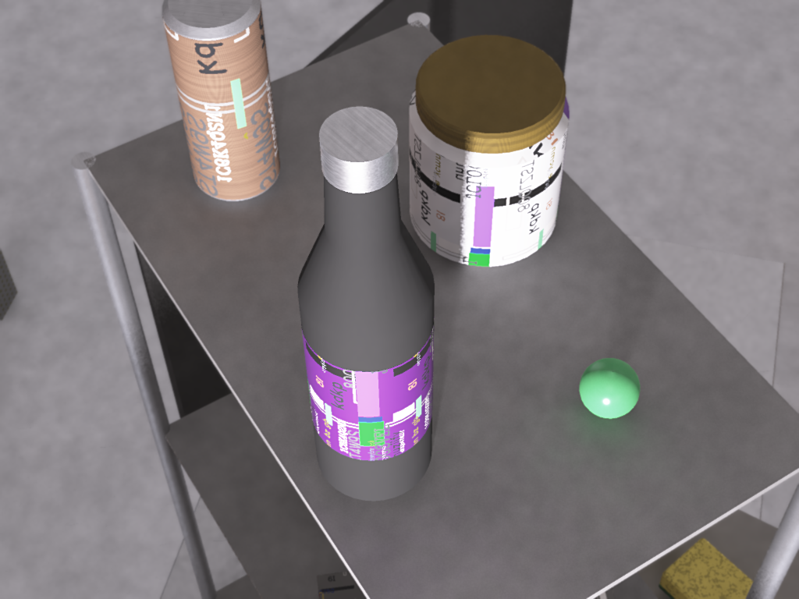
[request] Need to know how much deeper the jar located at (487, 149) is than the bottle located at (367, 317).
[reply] Depth difference is 0.131 m.
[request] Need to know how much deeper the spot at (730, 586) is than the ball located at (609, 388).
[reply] Depth difference is 0.607 m.
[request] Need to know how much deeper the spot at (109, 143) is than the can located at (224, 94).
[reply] Depth difference is 1.923 m.
